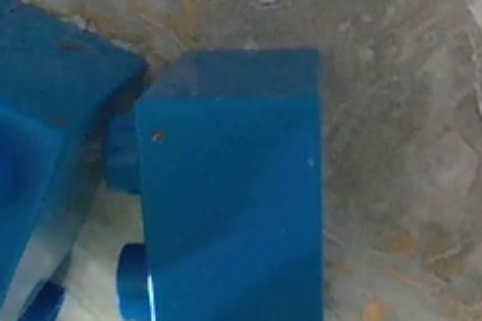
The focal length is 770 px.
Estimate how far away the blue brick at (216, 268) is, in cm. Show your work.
Actual span ≈ 2.3 cm
Edges: (121, 269), (322, 267)
Span in the image = sqrt((322 - 121)^2 + (269 - 267)^2) = 201 px
Distance from the camera = focal length * actual span / span in the image = 770 * 2.3 / 201 = 8.8 cm
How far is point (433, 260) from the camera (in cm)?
11.7
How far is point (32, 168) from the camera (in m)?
0.074
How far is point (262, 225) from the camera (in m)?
0.081
